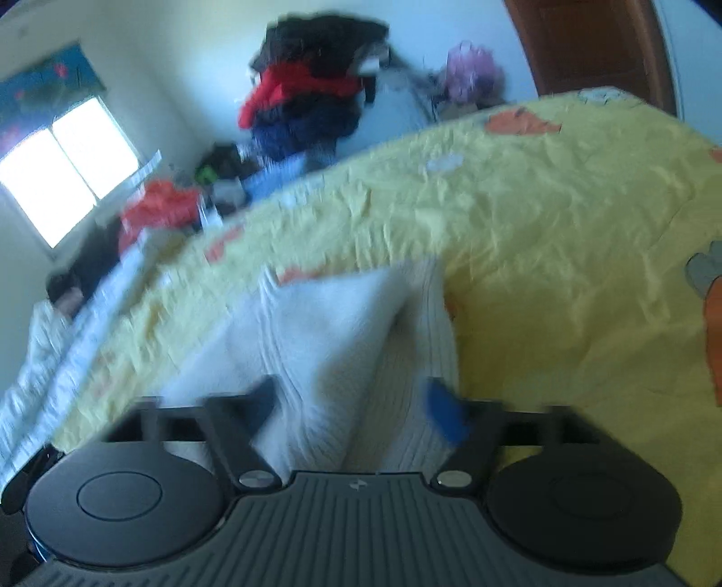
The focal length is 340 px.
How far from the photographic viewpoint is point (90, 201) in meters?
1.772

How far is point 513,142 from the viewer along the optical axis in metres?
0.375

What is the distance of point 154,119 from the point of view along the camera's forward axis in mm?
2169

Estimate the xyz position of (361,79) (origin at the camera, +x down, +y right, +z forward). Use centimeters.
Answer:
(-120.6, 2.5, 153.2)

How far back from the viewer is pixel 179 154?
239.3 cm

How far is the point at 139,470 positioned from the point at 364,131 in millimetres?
1783

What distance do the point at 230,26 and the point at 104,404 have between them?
2551mm

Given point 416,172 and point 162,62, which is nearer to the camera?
point 416,172

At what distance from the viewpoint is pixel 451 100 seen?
61.08 inches

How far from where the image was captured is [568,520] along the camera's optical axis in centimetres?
4.1

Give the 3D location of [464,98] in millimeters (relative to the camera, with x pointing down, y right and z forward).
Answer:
(-1101, 576, 1507)

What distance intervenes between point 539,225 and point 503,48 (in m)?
2.027

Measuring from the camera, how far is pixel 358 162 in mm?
585

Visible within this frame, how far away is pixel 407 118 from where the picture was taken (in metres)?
1.492

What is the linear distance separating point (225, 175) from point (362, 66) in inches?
51.09

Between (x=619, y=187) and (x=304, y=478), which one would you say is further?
(x=619, y=187)

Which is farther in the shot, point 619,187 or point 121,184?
point 121,184

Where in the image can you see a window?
(63, 176)
